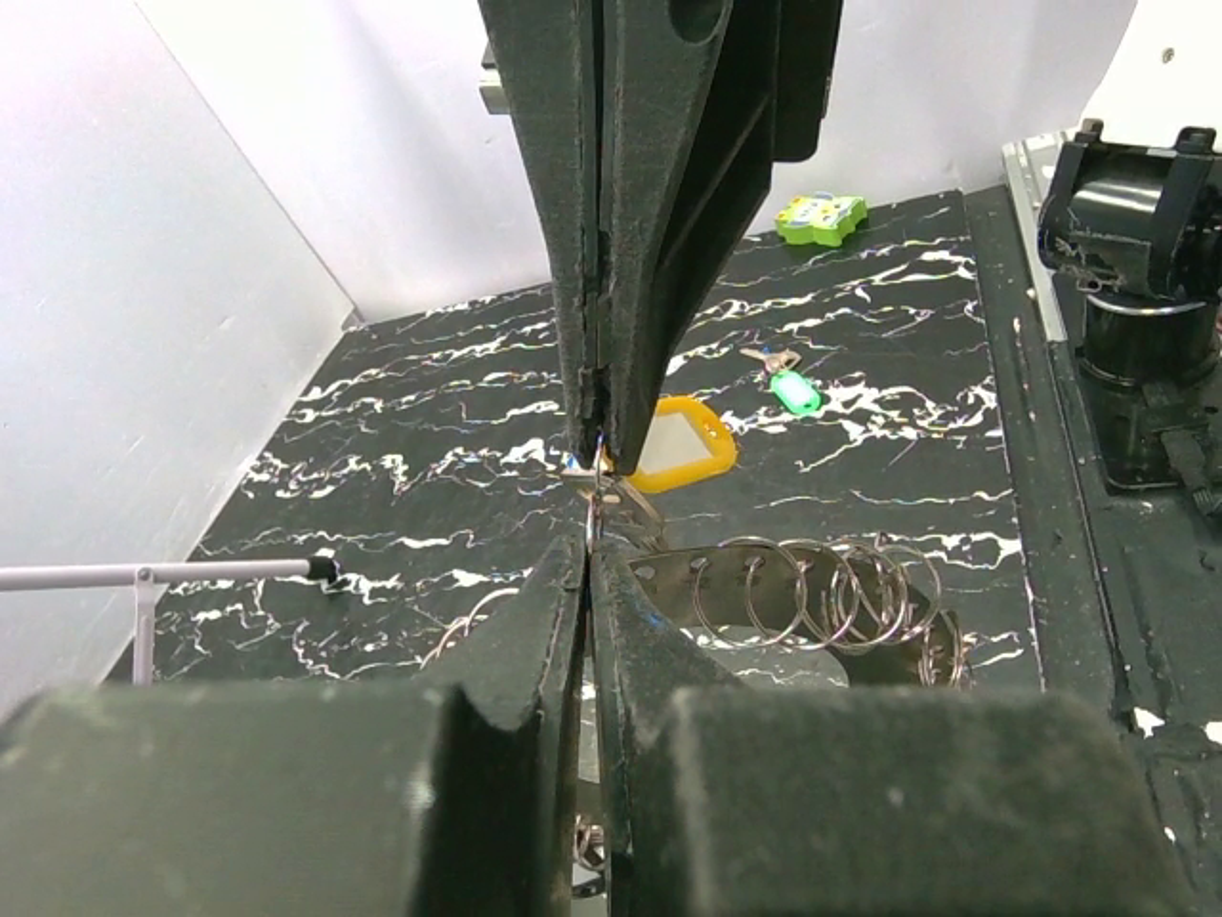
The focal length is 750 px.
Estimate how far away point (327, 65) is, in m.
0.716
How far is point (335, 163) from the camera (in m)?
0.800
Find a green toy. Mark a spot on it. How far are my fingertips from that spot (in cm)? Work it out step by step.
Where the fingertips would meet: pixel (587, 556), depth ≈ 14.9 cm
Green toy: pixel (821, 218), depth ≈ 65.4 cm
Forward = object depth − fingertip depth = 65.4 − 14.9 = 50.5 cm
Right of the fingertips ≈ 19.9 cm
Down from the fingertips ≈ -23.4 cm
Straight-line distance = √(forward² + right² + down²) = √(50.5² + 19.9² + (-23.4)²) = 59.1 cm
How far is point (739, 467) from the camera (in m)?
0.515
